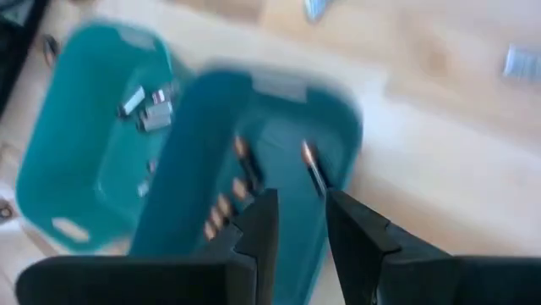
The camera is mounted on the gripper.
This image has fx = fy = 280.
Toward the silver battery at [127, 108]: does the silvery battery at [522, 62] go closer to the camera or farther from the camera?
Farther.

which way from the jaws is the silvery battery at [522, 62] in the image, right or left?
Right.

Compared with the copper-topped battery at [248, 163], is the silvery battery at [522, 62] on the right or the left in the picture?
Right.

